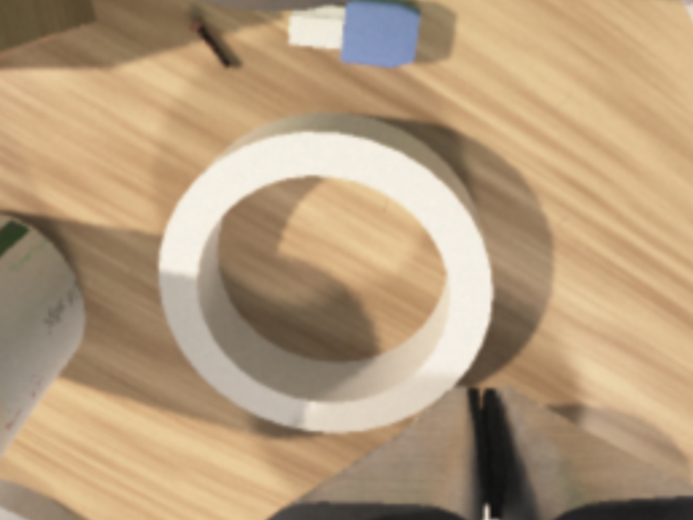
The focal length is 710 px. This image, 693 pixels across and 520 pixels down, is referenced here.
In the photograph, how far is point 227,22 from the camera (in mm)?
201

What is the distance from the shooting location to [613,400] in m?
0.243

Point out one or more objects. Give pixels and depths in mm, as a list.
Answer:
- plug [359,30]: 186 mm
- bolt [208,39]: 200 mm

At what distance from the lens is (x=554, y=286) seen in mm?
226

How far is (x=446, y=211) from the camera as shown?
19.4 cm

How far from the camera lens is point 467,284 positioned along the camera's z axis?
202mm

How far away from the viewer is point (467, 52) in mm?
198

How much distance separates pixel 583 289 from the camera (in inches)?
8.89
